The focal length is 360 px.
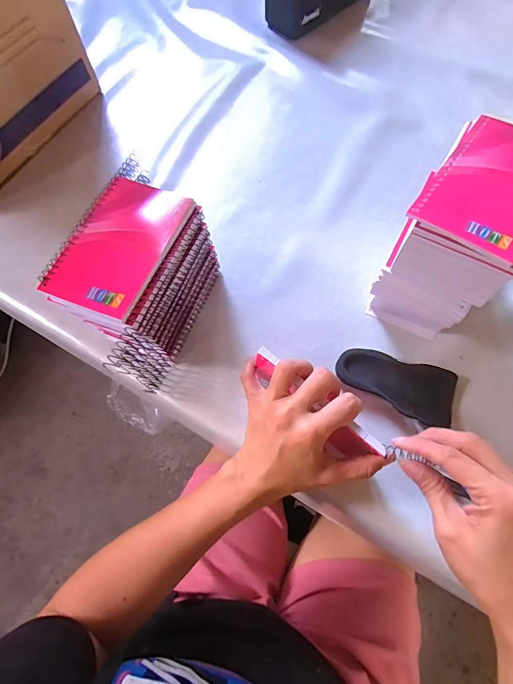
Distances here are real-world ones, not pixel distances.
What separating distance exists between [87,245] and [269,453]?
0.761 ft

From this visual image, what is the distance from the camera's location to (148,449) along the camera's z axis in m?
1.119

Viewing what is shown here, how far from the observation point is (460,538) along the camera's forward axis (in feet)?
0.772

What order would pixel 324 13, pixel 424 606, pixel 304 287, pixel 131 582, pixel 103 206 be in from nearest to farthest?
pixel 131 582 → pixel 103 206 → pixel 304 287 → pixel 324 13 → pixel 424 606

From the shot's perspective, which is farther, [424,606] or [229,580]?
[424,606]

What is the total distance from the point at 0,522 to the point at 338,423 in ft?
4.137

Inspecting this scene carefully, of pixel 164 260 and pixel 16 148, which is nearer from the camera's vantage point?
pixel 164 260

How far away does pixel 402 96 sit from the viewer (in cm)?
53.7

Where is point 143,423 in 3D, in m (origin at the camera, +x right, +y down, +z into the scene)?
(-0.259, 0.188, 0.821)

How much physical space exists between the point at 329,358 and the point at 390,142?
1.132 ft

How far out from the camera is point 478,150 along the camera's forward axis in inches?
11.29

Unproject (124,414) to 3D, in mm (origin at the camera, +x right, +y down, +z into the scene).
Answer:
(-304, 166, 823)

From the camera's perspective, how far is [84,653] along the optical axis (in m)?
0.267

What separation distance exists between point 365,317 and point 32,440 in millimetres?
1181

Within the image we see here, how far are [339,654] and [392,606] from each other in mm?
80

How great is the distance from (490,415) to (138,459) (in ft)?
3.299

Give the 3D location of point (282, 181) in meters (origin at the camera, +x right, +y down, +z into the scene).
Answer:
(0.035, -0.221, 0.493)

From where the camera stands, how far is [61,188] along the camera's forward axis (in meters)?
0.505

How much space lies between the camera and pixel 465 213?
26.5 cm

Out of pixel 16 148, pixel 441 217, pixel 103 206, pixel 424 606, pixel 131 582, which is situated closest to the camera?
pixel 441 217

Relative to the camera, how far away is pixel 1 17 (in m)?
0.404

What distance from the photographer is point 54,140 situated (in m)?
0.521

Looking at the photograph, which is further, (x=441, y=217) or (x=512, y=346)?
(x=512, y=346)
